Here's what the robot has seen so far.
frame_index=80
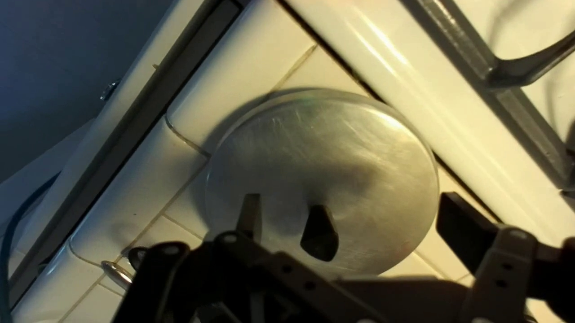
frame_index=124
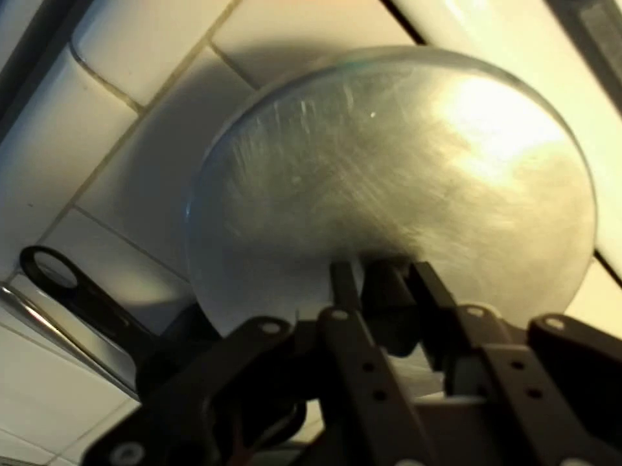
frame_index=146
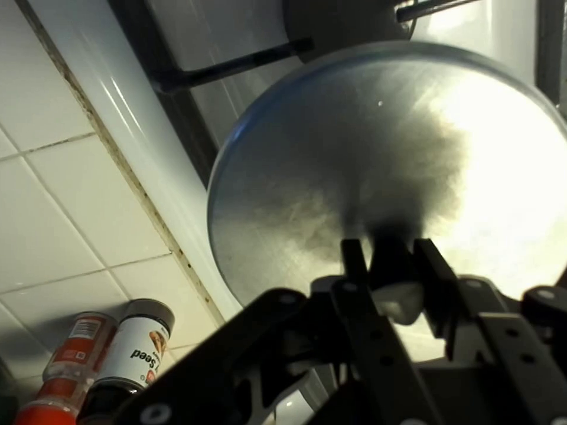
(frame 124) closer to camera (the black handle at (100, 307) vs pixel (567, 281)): pixel (567, 281)
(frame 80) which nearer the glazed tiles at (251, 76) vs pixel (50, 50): the glazed tiles at (251, 76)
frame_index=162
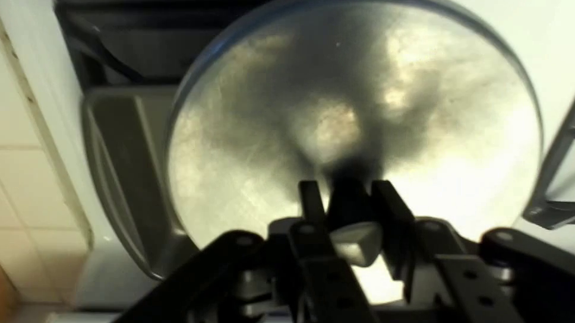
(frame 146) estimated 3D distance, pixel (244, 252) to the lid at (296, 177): 4.0 cm
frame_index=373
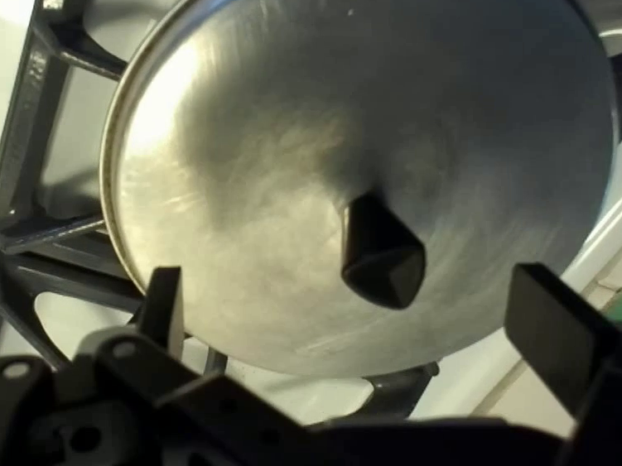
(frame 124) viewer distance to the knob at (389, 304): 14.7 cm
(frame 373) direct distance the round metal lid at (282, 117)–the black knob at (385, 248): 4.7 cm
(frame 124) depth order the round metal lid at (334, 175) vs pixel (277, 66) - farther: pixel (277, 66)
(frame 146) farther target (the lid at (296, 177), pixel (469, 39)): pixel (469, 39)
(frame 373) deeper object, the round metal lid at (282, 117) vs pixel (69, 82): pixel (69, 82)
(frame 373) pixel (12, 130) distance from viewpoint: 25.8 cm
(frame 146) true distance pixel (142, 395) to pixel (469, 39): 27.9 cm
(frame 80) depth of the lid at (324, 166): 19.4 cm
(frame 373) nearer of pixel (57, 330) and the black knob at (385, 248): the black knob at (385, 248)
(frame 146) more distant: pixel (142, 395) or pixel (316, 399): pixel (316, 399)
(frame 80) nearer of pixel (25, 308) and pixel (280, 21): pixel (280, 21)
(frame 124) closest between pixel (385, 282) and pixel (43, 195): pixel (385, 282)
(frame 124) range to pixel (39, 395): 32.7 cm
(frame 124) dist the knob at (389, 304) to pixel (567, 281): 7.7 cm
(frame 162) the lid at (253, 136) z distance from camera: 15.8 cm
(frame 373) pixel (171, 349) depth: 12.7 cm
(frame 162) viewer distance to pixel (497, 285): 9.7 cm
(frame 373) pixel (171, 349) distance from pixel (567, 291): 9.0 cm
